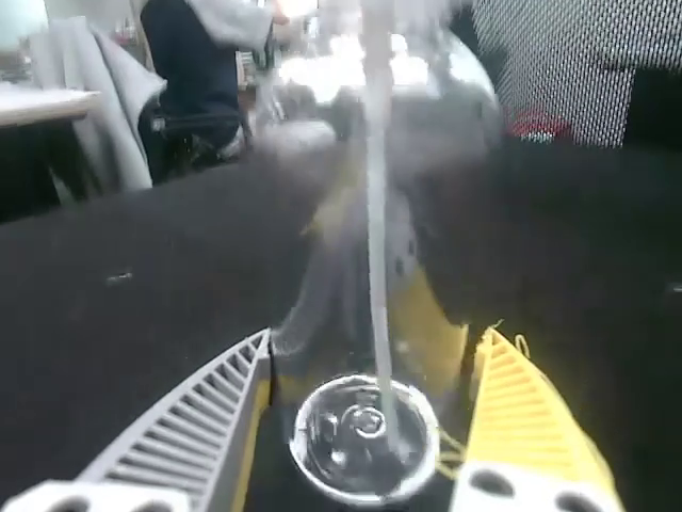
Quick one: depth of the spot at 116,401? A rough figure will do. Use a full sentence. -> In camera coordinates, the spot at 116,401 has a depth of 6 inches.
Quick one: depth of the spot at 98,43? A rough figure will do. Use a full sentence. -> In camera coordinates, the spot at 98,43 has a depth of 53 inches.
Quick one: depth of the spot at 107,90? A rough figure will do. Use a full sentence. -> In camera coordinates, the spot at 107,90 has a depth of 54 inches.
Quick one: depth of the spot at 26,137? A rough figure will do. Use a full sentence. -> In camera coordinates, the spot at 26,137 has a depth of 47 inches.
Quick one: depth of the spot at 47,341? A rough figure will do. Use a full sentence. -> In camera coordinates, the spot at 47,341 has a depth of 8 inches.
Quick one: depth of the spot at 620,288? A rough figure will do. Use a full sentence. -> In camera coordinates, the spot at 620,288 has a depth of 8 inches.
